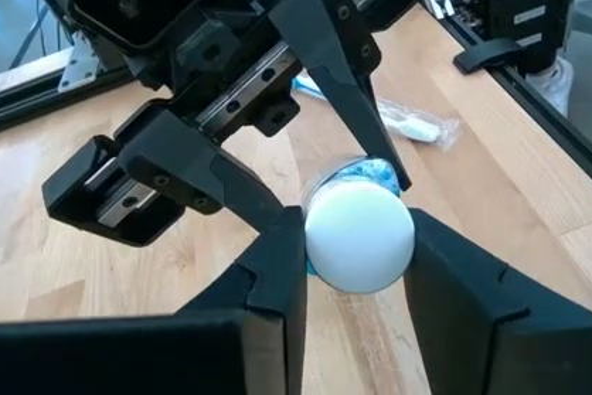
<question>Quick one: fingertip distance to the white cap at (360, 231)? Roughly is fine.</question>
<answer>Close to 2 cm.</answer>
